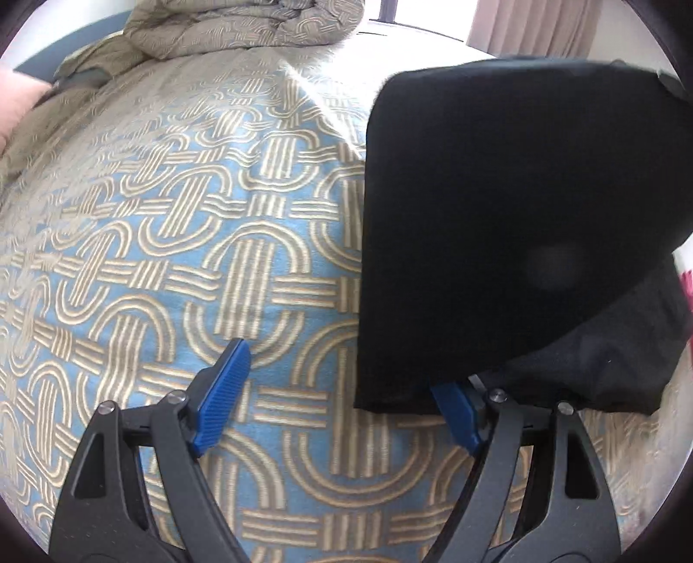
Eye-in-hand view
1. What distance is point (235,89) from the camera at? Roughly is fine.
around 27 cm
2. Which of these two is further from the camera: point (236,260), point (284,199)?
point (284,199)
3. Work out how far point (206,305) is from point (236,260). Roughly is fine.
around 3 cm
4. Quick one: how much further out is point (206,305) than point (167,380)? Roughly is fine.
around 2 cm
